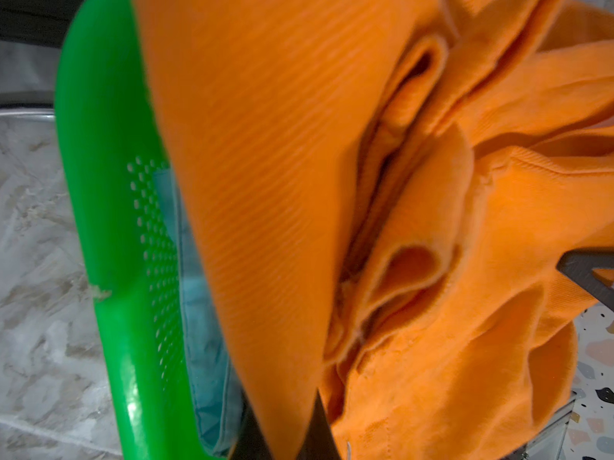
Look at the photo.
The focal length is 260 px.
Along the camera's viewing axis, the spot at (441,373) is 6.4in out.
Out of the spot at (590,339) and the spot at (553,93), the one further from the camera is the spot at (590,339).
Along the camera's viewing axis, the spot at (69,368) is 6.7in out.
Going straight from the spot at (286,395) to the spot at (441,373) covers 5.4in.
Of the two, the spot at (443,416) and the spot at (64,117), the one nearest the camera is the spot at (64,117).
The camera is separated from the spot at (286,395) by 2.5in.
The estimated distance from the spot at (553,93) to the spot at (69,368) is 12.6in.
